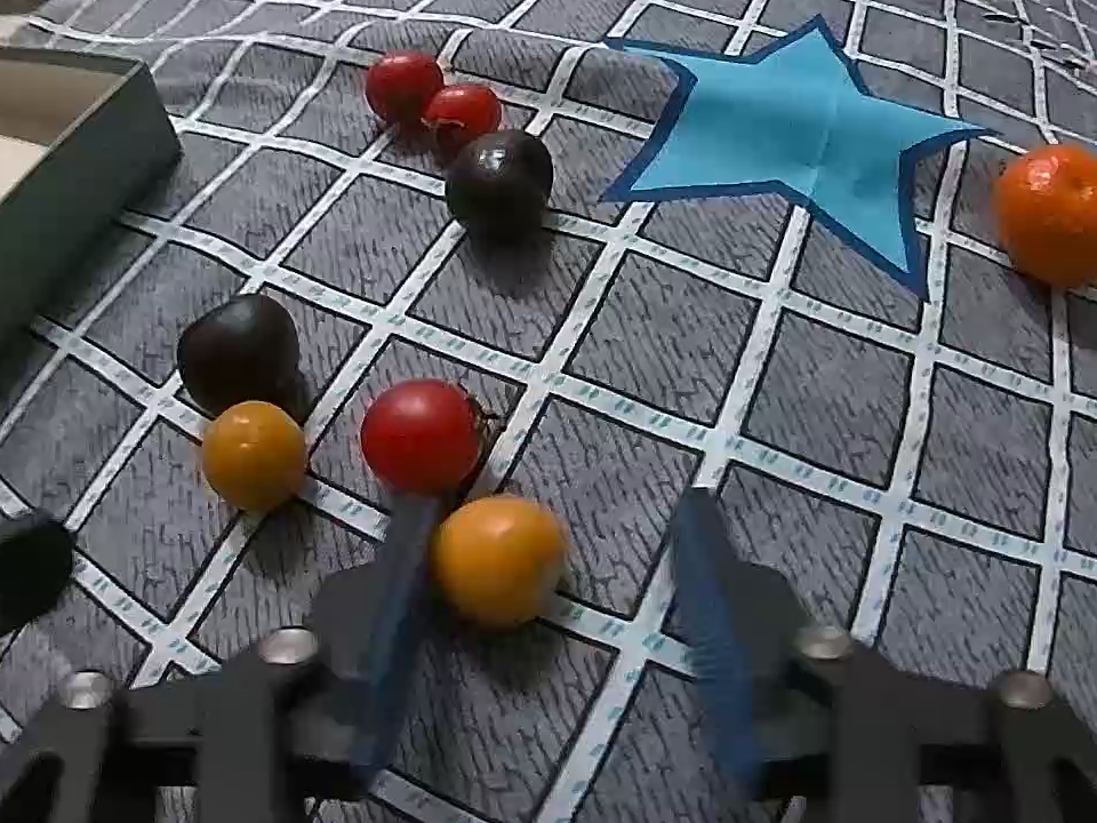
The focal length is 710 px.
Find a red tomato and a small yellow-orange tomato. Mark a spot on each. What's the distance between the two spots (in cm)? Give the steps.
Red tomato: at (419, 436), depth ≈ 12.2 cm
Small yellow-orange tomato: at (499, 560), depth ≈ 10.7 cm
Difference across the image ≈ 2.3 cm
Depth difference = 12.2 − 10.7 = 1.5 cm
Straight-line distance = √(difference across the image² + depth difference²) = √(2.3² + 1.5²) = 2.7 cm
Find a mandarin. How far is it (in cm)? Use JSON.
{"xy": [1059, 213], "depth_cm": 14.0}
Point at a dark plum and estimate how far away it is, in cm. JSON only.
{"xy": [238, 350], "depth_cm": 13.1}
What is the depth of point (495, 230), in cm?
16.3
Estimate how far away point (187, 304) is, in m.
0.161
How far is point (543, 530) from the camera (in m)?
0.111
